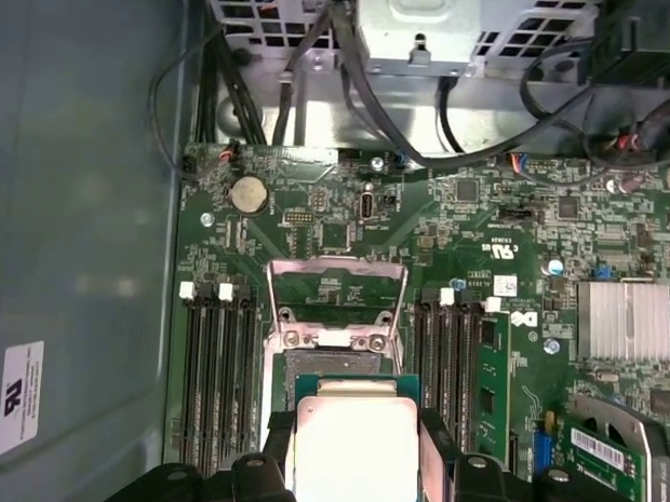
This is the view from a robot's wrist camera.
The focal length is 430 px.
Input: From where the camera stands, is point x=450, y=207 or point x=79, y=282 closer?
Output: Point x=79, y=282.
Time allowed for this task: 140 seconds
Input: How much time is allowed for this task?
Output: The time allowed is 140 seconds.
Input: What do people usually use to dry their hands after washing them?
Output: a towel
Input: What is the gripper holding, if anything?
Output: a computer processor (CPU)
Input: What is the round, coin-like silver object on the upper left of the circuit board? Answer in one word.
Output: Battery
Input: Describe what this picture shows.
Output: A black gripper holds a CPU with a shiny metal lid over an open socket on a green motherboard, with memory slots on both sides and black cables along the top.
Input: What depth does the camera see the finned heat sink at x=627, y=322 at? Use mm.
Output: 226 millimetres.
